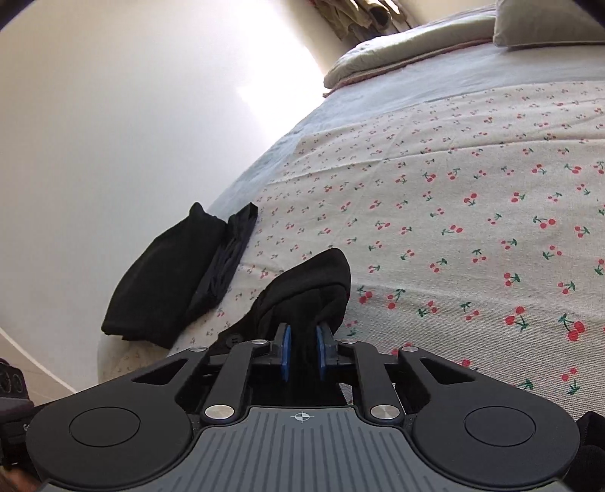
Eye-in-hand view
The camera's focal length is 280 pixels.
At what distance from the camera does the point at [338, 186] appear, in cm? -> 38.1 centimetres
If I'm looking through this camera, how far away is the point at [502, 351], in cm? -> 12.2 centimetres
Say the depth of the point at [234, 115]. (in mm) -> 1379 millimetres
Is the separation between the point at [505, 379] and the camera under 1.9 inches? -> nope
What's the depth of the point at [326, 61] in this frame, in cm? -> 171.6 centimetres
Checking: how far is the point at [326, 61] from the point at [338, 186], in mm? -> 1932 millimetres
